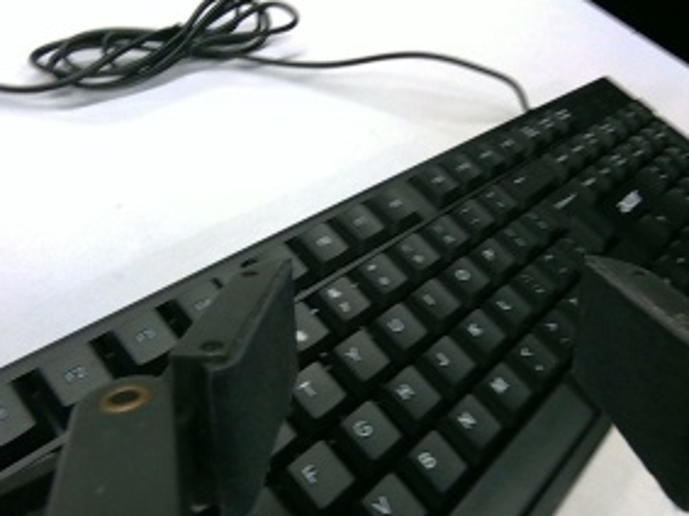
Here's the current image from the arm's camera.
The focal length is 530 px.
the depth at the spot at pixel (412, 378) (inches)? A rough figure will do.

about 6 in

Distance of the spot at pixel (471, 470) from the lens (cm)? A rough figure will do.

about 15 cm

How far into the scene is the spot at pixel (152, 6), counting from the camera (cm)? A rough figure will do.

about 29 cm

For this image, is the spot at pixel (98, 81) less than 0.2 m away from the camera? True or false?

false

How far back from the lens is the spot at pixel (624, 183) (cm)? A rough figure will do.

about 27 cm

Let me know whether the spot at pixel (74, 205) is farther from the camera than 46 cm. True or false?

false

